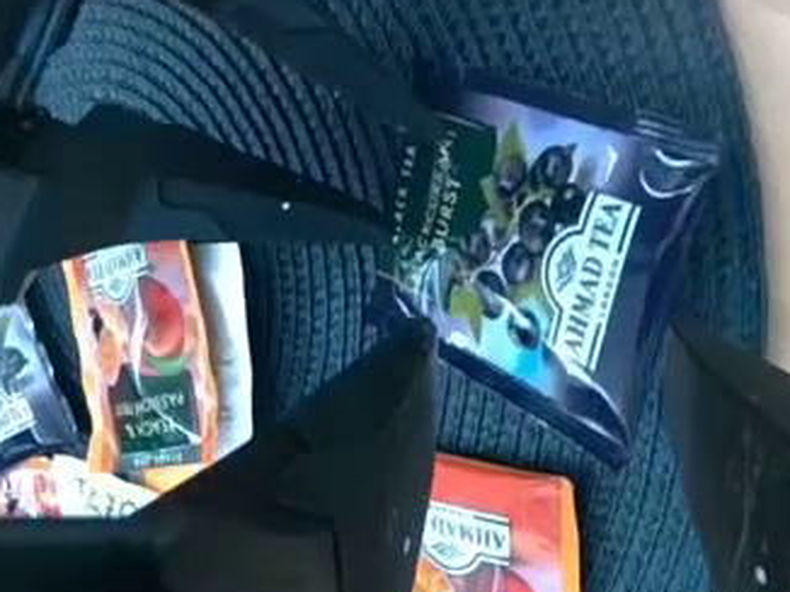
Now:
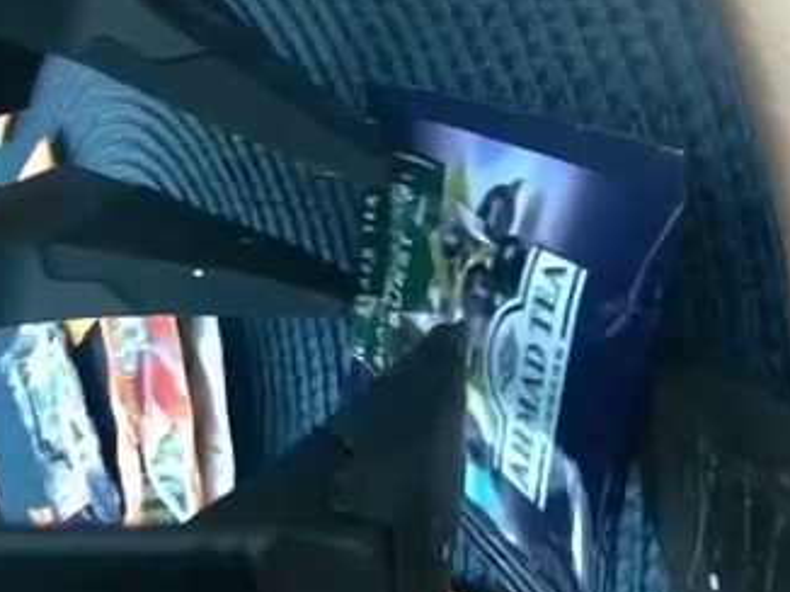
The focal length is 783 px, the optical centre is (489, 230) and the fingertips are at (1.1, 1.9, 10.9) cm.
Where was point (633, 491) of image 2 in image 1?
[652, 395]
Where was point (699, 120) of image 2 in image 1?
[710, 123]
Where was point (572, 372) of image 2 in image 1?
[624, 278]
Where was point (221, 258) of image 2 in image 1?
[303, 194]
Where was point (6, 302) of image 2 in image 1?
[123, 223]
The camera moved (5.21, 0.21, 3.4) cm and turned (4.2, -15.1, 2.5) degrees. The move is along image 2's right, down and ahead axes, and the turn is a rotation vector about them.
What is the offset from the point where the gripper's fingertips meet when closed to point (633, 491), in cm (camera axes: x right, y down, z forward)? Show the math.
Match in image 1: (652, 395)
Lens distortion: small
Without the rotation = (652, 395) rotated by (-4.2, 15.1, -2.5) degrees = (901, 463)
Disparity in x = 901 - 633 = 268 px
Pixels from centre = 901 - 489 = 412 px
Depth = (focal length * move right - pixels from centre * move ahead) / disparity = (783 * 5.21 - 412 * 3.4) / 268 = (4079.43 - 1400.8) / 268 = 2678.63 / 268 = 10.0 cm
Right of the camera = (x - centre x) * depth / focal length = (633 - 489) * 10.0 / 783 = 1.8 cm
Down from the camera = (y - centre y) * depth / focal length = (491 - 230) * 10.0 / 783 = 3.3 cm
From the fingertips = (right, down, depth) - fingertips = (1.8, 3.3, 10.0) - (1.1, 1.9, 10.9) = (0.7, 1.4, -0.9) cm
Is that point where the fingertips would close? maybe
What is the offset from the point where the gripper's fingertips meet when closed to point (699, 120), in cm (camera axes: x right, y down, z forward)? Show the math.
Match in image 1: (710, 123)
Lens distortion: small
Without the rotation = (710, 123) rotated by (-4.2, 15.1, -2.5) degrees = (949, 157)
Disparity in x = 949 - 699 = 250 px
Pixels from centre = 949 - 489 = 460 px
Depth = (focal length * move right - pixels from centre * move ahead) / disparity = (783 * 5.21 - 460 * 3.4) / 250 = (4079.43 - 1564) / 250 = 2515.43 / 250 = 10.1 cm
Right of the camera = (x - centre x) * depth / focal length = (699 - 489) * 10.1 / 783 = 2.7 cm
Down from the camera = (y - centre y) * depth / focal length = (120 - 230) * 10.1 / 783 = -1.4 cm
From the fingertips = (right, down, depth) - fingertips = (2.7, -1.4, 10.1) - (1.1, 1.9, 10.9) = (1.6, -3.3, -0.8) cm
Is that point where the fingertips would close? no
